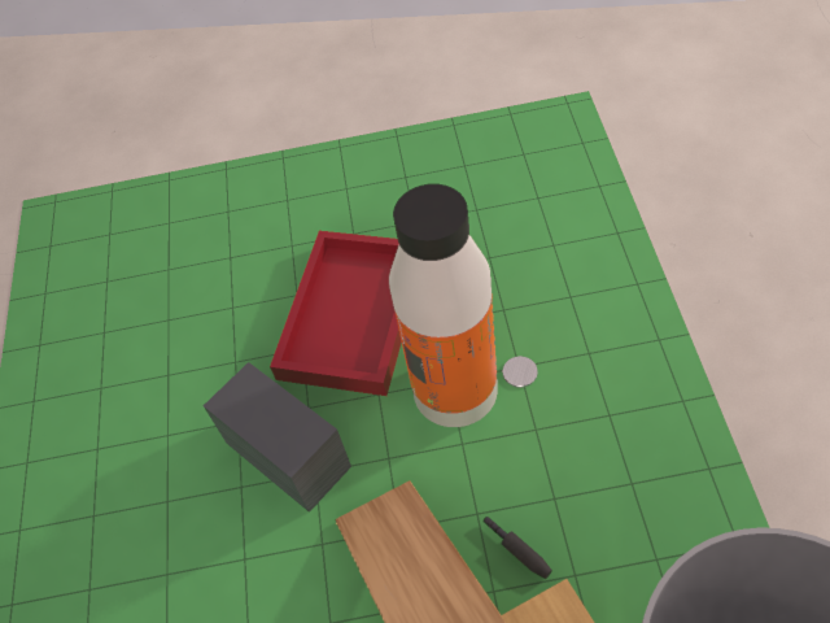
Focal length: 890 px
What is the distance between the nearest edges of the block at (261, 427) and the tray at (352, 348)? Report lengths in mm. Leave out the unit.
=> 14
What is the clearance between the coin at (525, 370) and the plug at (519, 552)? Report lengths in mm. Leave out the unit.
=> 75
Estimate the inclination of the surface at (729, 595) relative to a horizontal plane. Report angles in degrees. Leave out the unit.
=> 87
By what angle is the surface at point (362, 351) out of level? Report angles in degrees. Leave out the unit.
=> 0
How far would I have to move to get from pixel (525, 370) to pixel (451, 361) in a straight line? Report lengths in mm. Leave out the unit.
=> 78
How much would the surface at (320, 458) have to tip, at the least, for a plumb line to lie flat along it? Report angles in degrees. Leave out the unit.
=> 0
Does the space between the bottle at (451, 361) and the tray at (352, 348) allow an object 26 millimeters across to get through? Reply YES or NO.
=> NO
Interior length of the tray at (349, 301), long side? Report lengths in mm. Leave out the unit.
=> 86
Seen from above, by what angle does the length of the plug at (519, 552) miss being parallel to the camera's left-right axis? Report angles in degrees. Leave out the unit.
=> 45
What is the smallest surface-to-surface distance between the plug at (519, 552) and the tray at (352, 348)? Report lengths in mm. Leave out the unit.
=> 87
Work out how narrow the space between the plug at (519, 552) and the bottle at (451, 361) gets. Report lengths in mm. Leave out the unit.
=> 52
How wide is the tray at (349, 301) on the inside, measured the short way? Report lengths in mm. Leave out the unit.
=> 53
